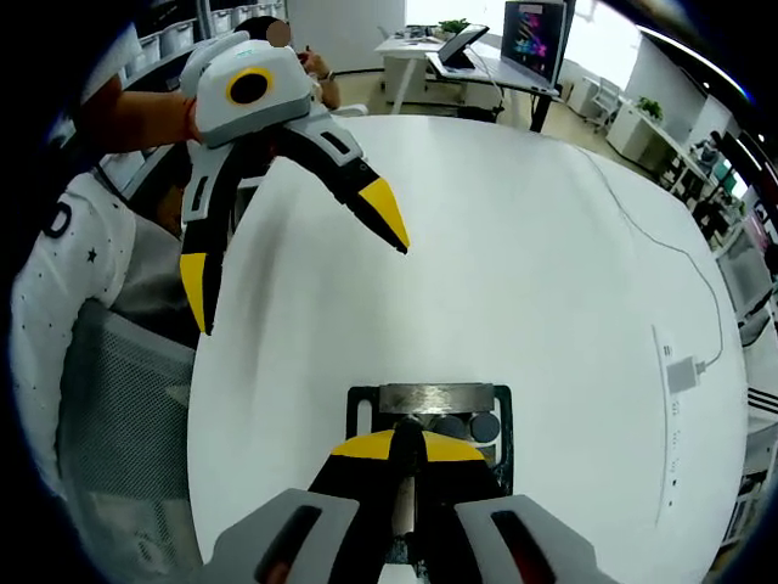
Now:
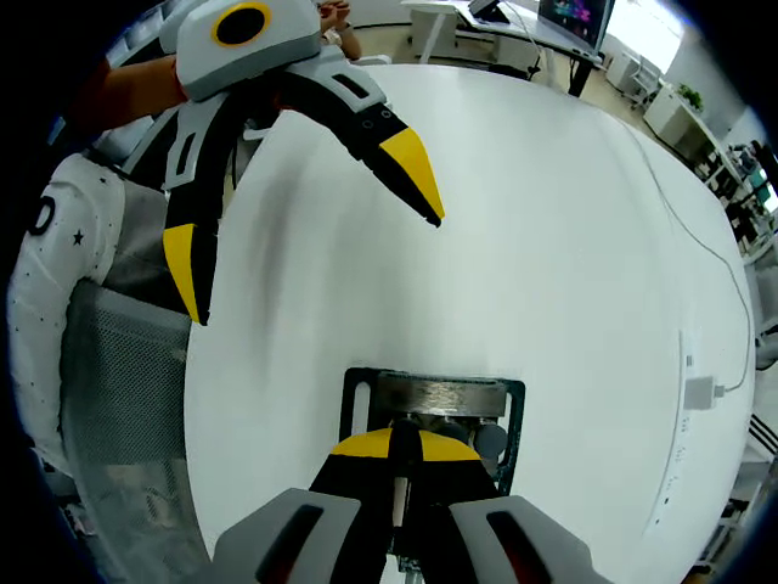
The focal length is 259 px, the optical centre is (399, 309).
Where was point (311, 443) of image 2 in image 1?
[314, 463]
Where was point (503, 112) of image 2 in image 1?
[468, 152]
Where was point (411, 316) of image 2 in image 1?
[400, 337]
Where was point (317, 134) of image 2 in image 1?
[303, 180]
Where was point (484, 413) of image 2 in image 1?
[476, 408]
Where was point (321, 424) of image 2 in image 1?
[323, 443]
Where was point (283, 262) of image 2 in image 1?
[279, 296]
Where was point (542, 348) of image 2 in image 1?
[521, 354]
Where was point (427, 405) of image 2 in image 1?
[425, 406]
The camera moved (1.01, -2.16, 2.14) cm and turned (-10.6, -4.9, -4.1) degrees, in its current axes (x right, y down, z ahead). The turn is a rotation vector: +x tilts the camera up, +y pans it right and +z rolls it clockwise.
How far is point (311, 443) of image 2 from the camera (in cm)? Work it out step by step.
Match in image 1: (314, 463)
Lens distortion: too large to triangulate
Depth ≈ 17.7 cm
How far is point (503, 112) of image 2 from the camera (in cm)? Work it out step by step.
Match in image 1: (468, 152)
Lens distortion: too large to triangulate
Depth ≈ 25.5 cm
